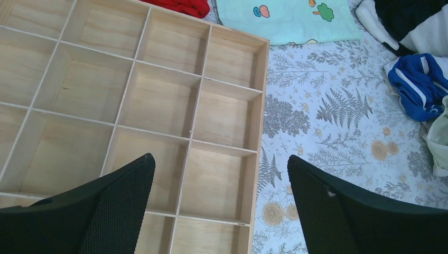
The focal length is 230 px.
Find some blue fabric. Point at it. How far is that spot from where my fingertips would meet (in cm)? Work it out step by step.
Where the fingertips would meet: pixel (221, 158), depth ~ 14.9 cm
Blue fabric: pixel (412, 80), depth ~ 53.4 cm
Forward = object depth - fingertip depth = 53.4 - 14.9 = 38.5 cm
Right of the fingertips ~ 44.9 cm
Down from the fingertips ~ -13.5 cm
Distance = sqrt(forward**2 + right**2 + down**2) = sqrt(38.5**2 + 44.9**2 + (-13.5)**2) = 60.7 cm
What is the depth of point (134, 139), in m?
0.370
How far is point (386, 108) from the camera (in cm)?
53.2
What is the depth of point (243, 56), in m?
0.460
